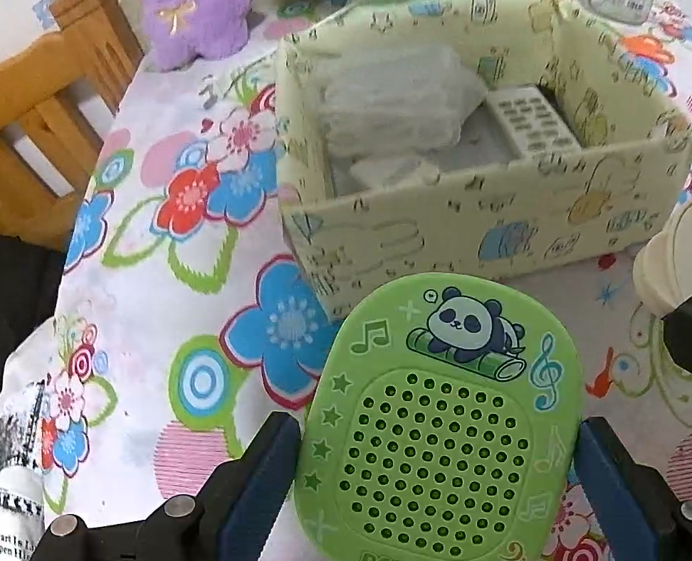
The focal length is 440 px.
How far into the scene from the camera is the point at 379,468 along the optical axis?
107mm

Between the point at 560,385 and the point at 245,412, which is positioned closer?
the point at 560,385

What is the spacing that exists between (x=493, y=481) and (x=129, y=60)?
58.8 centimetres

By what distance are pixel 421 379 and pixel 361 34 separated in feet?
0.72

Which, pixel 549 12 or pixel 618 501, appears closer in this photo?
pixel 618 501

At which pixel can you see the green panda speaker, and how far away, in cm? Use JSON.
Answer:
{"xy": [441, 433], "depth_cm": 10.7}

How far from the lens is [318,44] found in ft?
0.80

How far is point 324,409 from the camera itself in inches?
4.57

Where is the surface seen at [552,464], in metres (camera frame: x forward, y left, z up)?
(0.098, -0.053, -0.049)

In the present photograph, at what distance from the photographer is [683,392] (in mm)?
184

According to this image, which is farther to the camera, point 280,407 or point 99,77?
point 99,77

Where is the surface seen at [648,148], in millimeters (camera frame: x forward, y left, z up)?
(149, -127, 60)

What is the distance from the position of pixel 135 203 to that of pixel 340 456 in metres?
0.31

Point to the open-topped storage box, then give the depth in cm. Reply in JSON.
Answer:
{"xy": [488, 227], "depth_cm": 18.3}

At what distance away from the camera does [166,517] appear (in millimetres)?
75

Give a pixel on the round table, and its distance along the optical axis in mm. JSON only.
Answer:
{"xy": [159, 248], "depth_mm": 307}

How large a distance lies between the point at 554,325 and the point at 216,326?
208 mm

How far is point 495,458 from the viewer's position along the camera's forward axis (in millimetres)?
102

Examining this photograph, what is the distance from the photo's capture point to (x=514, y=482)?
10.0 centimetres

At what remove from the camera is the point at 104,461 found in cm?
23.8
